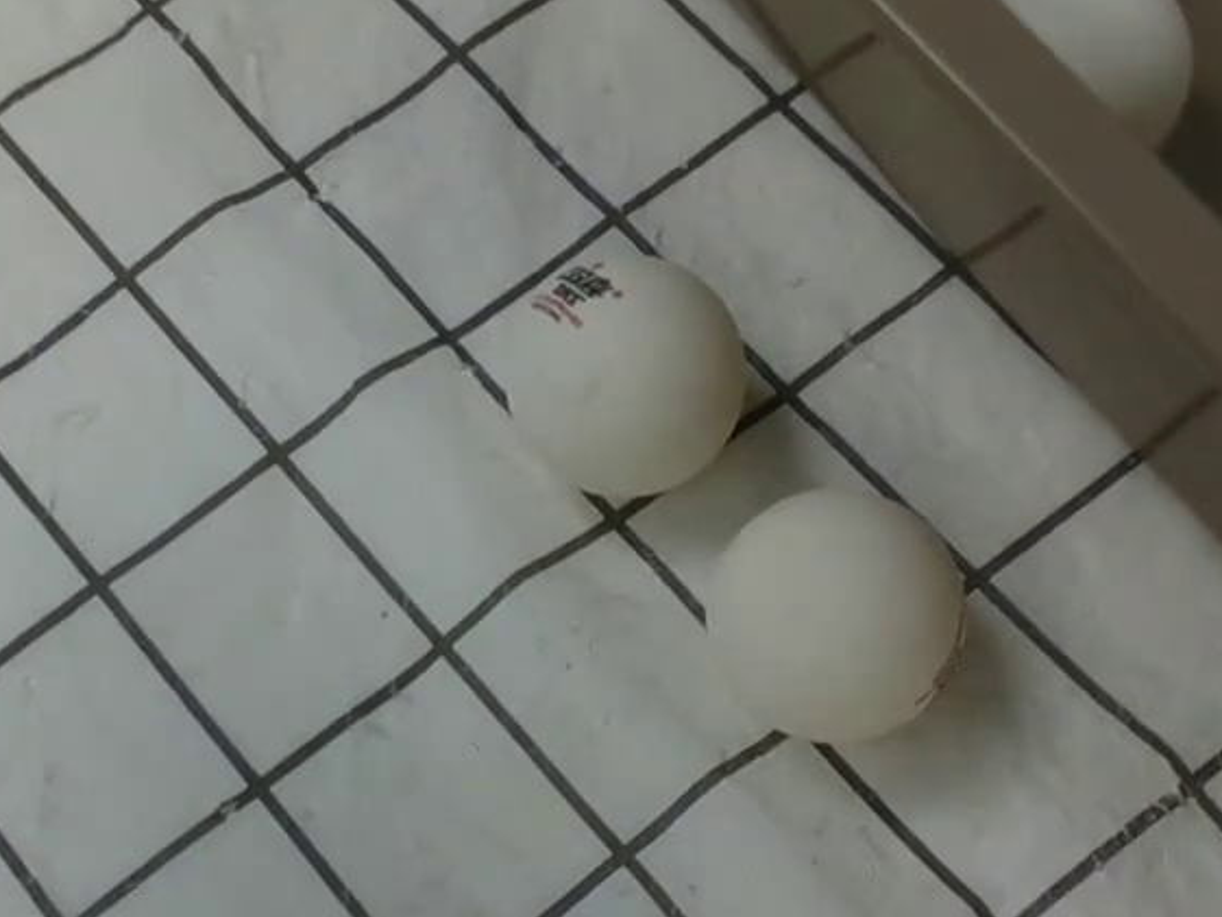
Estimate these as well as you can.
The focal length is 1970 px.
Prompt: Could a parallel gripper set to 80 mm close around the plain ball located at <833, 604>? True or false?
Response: True.

